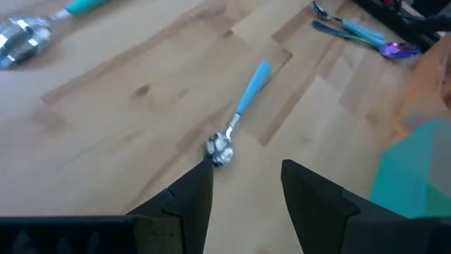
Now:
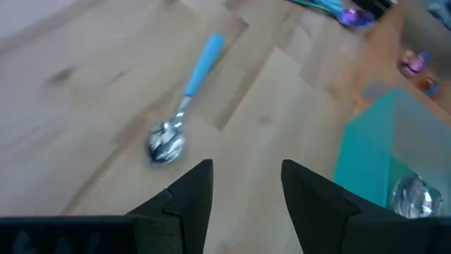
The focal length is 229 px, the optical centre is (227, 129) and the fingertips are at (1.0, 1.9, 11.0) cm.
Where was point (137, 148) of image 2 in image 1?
[193, 154]
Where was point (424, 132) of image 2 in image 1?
out of view
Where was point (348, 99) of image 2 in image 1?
[388, 128]
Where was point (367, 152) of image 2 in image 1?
[404, 177]
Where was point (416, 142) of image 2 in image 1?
out of view
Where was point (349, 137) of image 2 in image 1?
[387, 163]
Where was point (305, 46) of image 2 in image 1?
[346, 76]
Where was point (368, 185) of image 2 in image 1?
[404, 207]
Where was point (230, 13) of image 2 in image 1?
[277, 45]
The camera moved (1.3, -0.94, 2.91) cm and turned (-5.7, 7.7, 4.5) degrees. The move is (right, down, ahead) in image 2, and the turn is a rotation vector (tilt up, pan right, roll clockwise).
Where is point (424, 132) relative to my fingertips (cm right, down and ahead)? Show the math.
Same point in image 1: out of view, so can't triangulate
Depth by eye ≈ 25.0 cm
Right of the camera ≈ 21.8 cm
Down from the camera ≈ 0.4 cm
Offset = (right, down, depth) − fingertips = (21.8, 0.4, 25.0) − (1.0, 1.9, 11.0) = (20.8, -1.5, 14.0) cm
Is that point where the fingertips would close? no
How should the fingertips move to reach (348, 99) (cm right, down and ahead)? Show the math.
Same point in image 1: (388, 128)
Lens distortion: small
Corrected for the turn = (388, 128) rotated by (5.7, -7.7, -4.5) degrees = (345, 95)
Parallax in y = 95 − 99 = -4 px, too small to triangulate
Depth by eye ≈ 30.9 cm
Right of the camera ≈ 16.5 cm
Down from the camera ≈ -4.0 cm
Offset = (right, down, depth) − fingertips = (16.5, -4.0, 30.9) − (1.0, 1.9, 11.0) = (15.5, -5.9, 19.9) cm
Is that point where the fingertips would close? no
